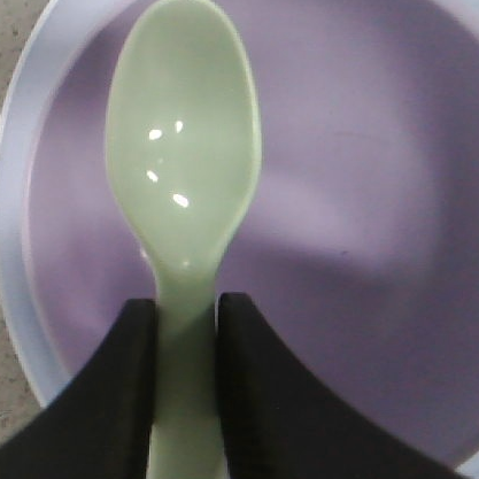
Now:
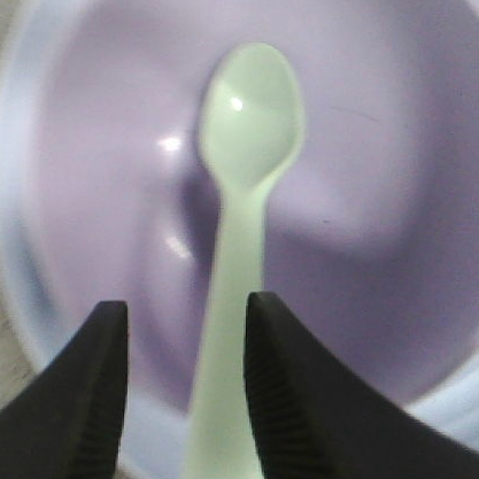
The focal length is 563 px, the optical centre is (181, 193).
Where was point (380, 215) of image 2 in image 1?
[401, 242]
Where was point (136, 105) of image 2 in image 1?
hidden
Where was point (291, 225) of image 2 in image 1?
[306, 260]
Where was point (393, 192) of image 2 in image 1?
[412, 216]
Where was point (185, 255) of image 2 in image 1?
hidden
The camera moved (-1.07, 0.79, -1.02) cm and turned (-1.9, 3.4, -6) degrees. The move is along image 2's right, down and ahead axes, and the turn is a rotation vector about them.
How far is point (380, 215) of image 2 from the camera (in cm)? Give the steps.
Same point in image 1: (401, 242)
Lens distortion: small
With the camera's turn undone = (401, 242) rotated by (1.9, -3.4, 6) degrees = (358, 243)
Shift in y = 243 - 215 = 28 px
Pixels from centre = 243 - 193 = 50 px
Depth = (focal length * move down - pixels from centre * move ahead) / shift = (563 * 0.79 - 50 * (-1.02)) / 28 = (444.77 - (-51)) / 28 = 495.77 / 28 = 17.7 cm
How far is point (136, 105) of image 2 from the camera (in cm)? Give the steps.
Same point in image 1: hidden, so can't triangulate
Depth: about 19.6 cm
